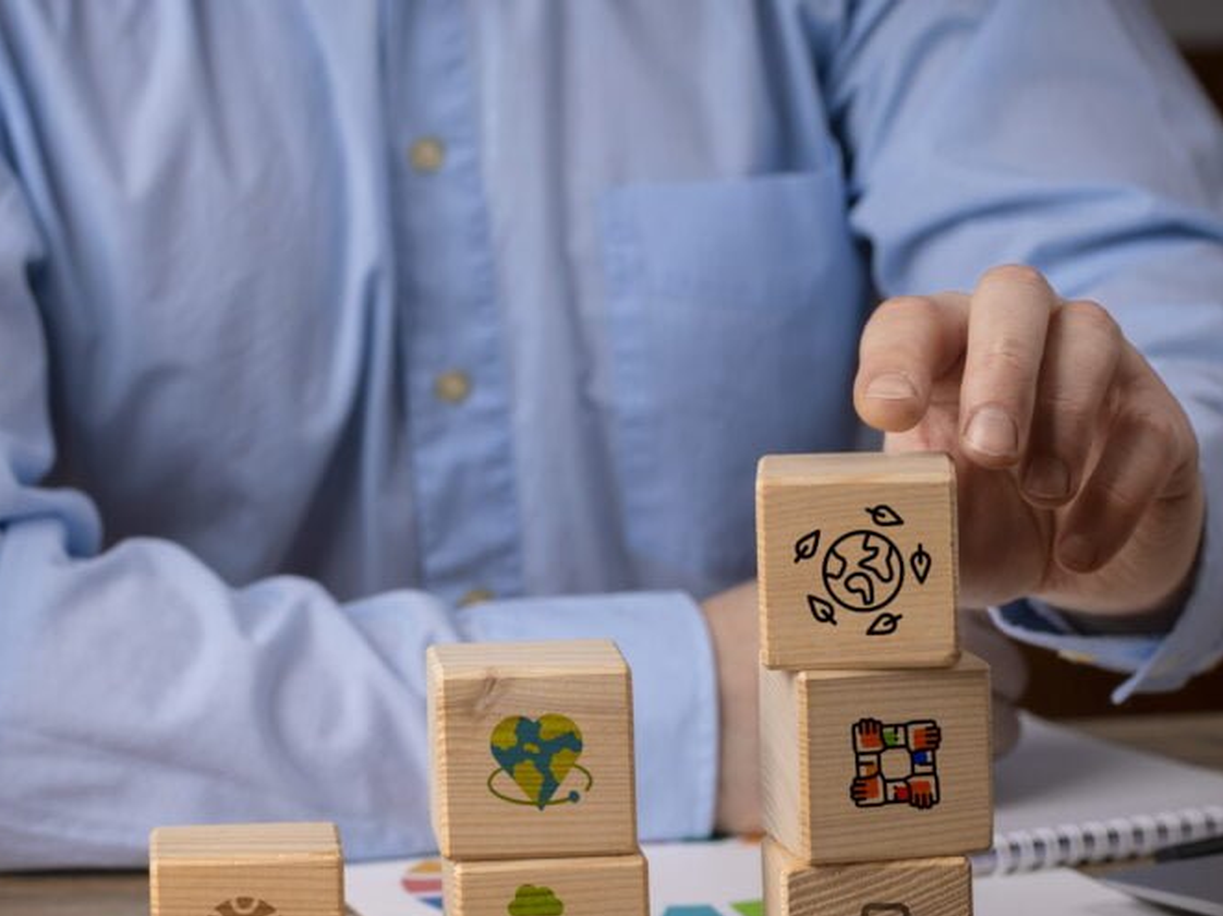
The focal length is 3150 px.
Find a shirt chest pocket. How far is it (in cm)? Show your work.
Position in the image: (725, 355)
Edge pixels: (684, 588), (754, 178)
Apparent span = sqrt((754 - 684)**2 + (588 - 178)**2) = 416 px
Real span ~ 14.2 cm
Depth = focal length * real span / apparent span = 3150 * 14.2 / 416 = 107.5 cm
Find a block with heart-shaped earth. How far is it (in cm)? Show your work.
Position in the image: (531, 750)
Edge pixels: (505, 645), (558, 855)
Apparent span = sqrt((558 - 505)**2 + (855 - 645)**2) = 217 px
Real span ~ 4.6 cm
Depth = focal length * real span / apparent span = 3150 * 4.6 / 217 = 66.8 cm
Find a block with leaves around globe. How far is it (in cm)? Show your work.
Position in the image: (856, 560)
Edge pixels: (847, 453), (867, 667)
Apparent span = sqrt((867 - 847)**2 + (667 - 453)**2) = 215 px
Real span ~ 4.5 cm
Depth = focal length * real span / apparent span = 3150 * 4.5 / 215 = 65.9 cm
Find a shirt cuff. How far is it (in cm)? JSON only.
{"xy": [1205, 599], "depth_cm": 90.0}
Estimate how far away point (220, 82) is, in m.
1.031
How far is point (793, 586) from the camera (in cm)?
66.2
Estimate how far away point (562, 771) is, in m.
0.671
